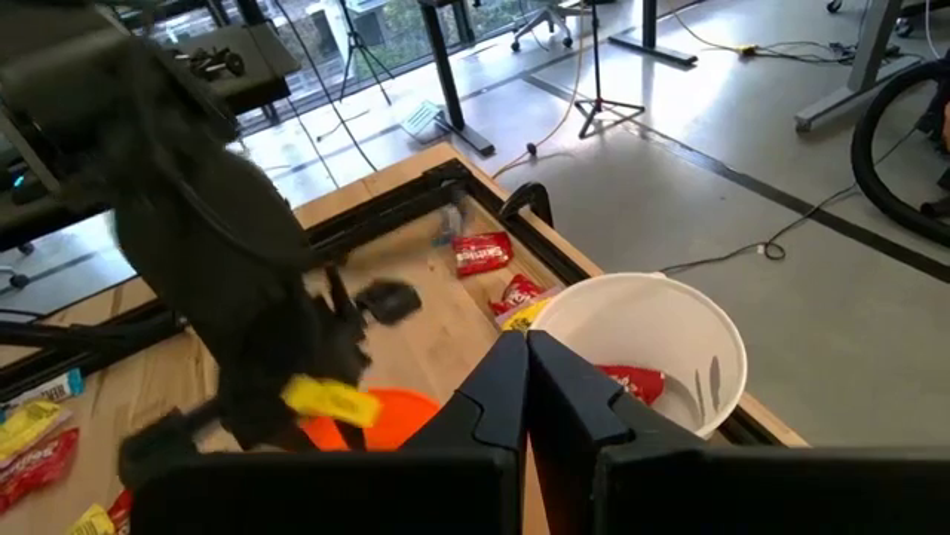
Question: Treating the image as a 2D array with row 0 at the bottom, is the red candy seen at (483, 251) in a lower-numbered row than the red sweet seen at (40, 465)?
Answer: no

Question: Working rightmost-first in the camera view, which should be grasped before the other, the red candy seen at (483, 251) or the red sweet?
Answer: the red candy

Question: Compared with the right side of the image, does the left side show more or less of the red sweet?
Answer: more

